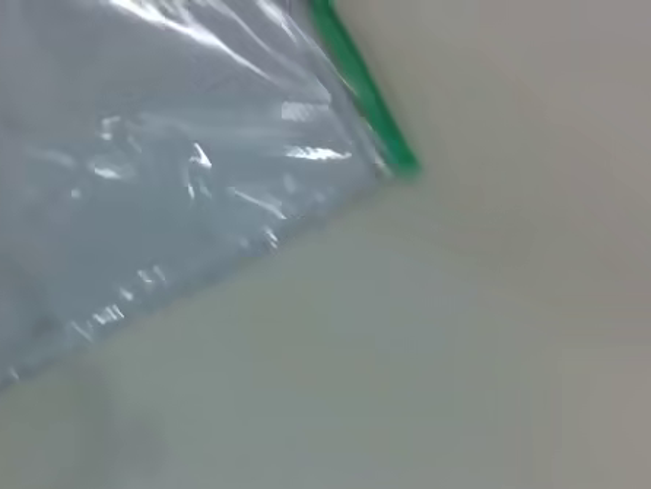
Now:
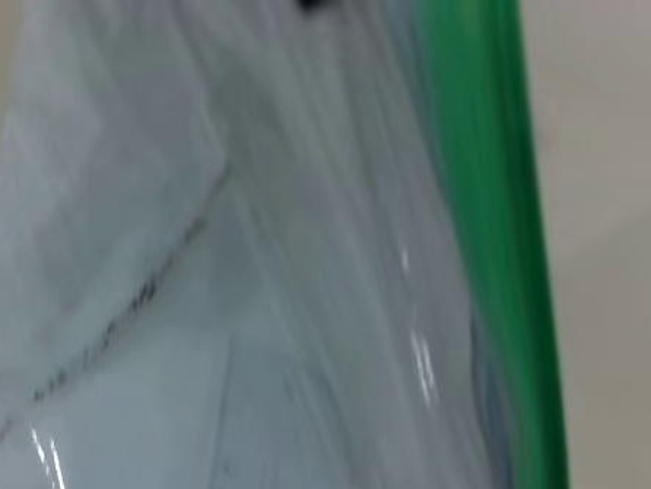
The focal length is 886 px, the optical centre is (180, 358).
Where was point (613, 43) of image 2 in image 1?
out of view
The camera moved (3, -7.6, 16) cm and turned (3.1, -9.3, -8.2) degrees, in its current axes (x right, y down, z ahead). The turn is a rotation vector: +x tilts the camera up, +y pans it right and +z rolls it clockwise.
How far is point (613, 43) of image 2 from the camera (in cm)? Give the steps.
In image 1: out of view, so can't triangulate
Depth ≈ 27.5 cm
